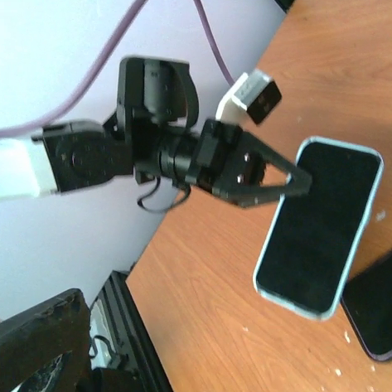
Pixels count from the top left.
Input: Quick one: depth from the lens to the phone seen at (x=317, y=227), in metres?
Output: about 0.281 m
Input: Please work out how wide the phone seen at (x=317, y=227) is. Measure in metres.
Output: about 0.076 m
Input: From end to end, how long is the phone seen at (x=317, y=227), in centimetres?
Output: about 15.4 cm
